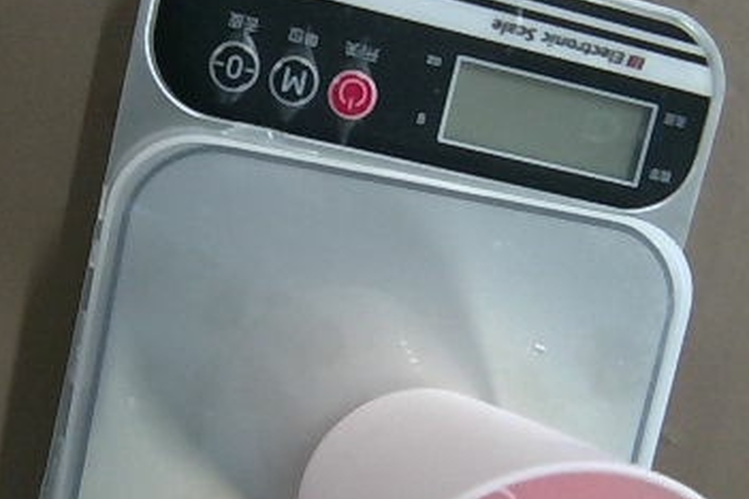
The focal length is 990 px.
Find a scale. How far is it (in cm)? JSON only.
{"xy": [408, 165], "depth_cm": 24.4}
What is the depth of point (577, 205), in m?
0.244
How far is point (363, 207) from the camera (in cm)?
23.1
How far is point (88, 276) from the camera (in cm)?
22.7
